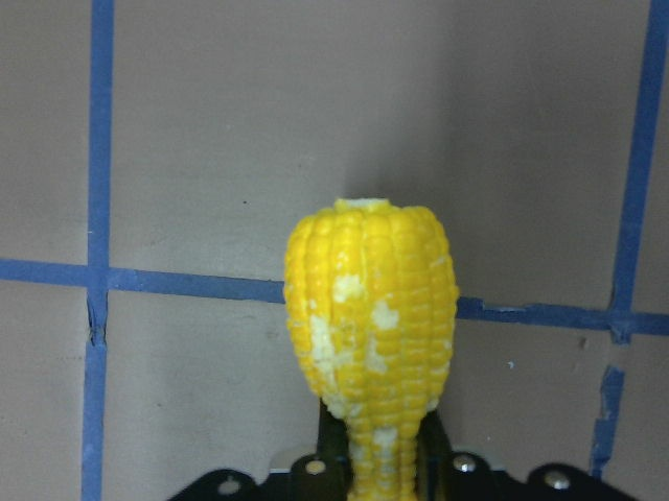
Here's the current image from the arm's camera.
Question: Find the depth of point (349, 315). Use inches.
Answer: roughly 4.9 in

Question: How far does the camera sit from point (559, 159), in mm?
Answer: roughly 209 mm

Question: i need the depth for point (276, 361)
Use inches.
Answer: roughly 8.8 in

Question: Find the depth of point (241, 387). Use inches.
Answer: roughly 8.8 in

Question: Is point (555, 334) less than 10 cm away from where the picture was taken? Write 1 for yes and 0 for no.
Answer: 0

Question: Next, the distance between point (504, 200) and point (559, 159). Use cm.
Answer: roughly 2.9 cm

